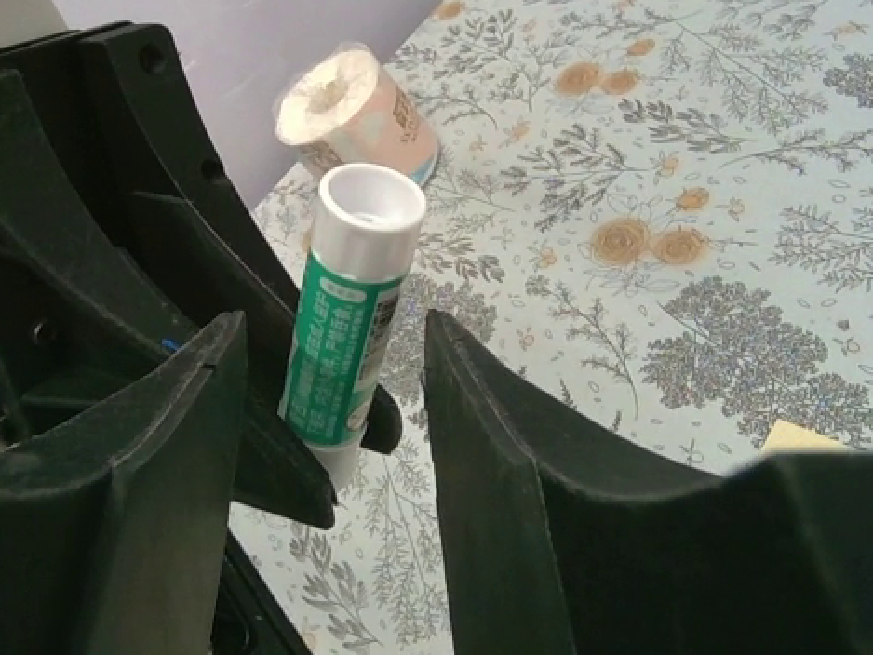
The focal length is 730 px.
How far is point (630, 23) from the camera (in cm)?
63.0
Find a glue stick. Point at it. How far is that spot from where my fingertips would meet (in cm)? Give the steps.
Where the fingertips would meet: pixel (334, 329), depth ~ 14.9 cm
Glue stick: pixel (371, 207), depth ~ 12.8 cm
Forward = object depth - fingertip depth = 12.8 - 14.9 = -2.1 cm
Right of the fingertips ~ 0.7 cm
Down from the fingertips ~ -2.4 cm
Straight-line distance = sqrt(forward**2 + right**2 + down**2) = sqrt((-2.1)**2 + 0.7**2 + (-2.4)**2) = 3.3 cm
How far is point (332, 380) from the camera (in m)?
0.145
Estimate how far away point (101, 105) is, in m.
0.181
